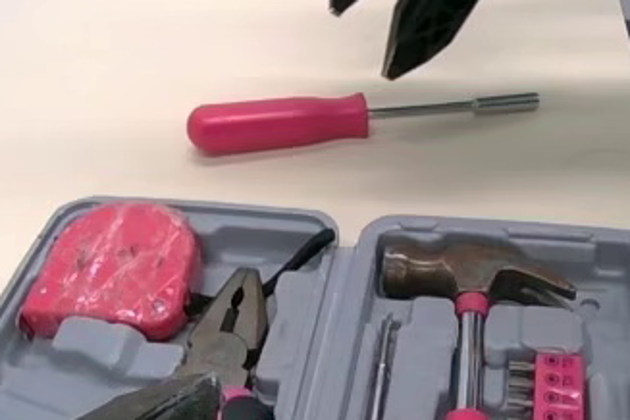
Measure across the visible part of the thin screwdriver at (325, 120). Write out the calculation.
True span ~ 17.4 cm
Opposite edges: (187, 132), (539, 102)
Apparent span = sqrt((539 - 187)**2 + (132 - 102)**2) = 353 px
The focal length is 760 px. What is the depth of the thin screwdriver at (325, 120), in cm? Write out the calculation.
Depth = focal length * true span / apparent span = 760 * 17.4 / 353 = 37.5 cm
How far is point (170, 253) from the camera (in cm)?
28.4
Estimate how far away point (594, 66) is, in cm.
41.5
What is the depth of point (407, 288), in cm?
28.8
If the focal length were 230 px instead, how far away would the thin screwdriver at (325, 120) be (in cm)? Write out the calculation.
Depth = focal length * true span / apparent span = 230 * 17.4 / 353 = 11.3 cm
